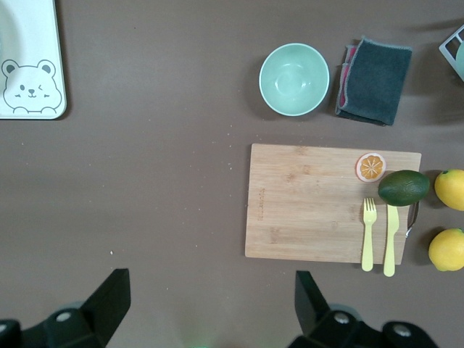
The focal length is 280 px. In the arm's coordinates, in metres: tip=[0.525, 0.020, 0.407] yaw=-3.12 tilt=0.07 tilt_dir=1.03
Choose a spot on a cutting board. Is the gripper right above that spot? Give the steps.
Cutting board: pixel (307, 192)
Spot straight below the gripper: (234, 169)
Offset right in the image ≈ 0.144 m
Offset up in the image ≈ -0.045 m
Image right, in the arm's axes = (cos(yaw), sin(yaw)) = (cos(-3.12), sin(-3.12)) = (-1.000, -0.022)
Image up, in the arm's axes = (-sin(yaw), cos(yaw)) = (0.022, -1.000)
Move = offset right × image right + offset up × image up = 0.144 × (-1.000, -0.022) + (-0.045) × (0.022, -1.000) = (-0.145, 0.042) m
Goal = tip + move = (0.525, 0.020) + (-0.145, 0.042) = (0.380, 0.062) m
Distance to move = √((-0.145)² + 0.042²) = 0.151 m
Lined up (within 0.02 m)? 0.151 ≥ 0.02, so no
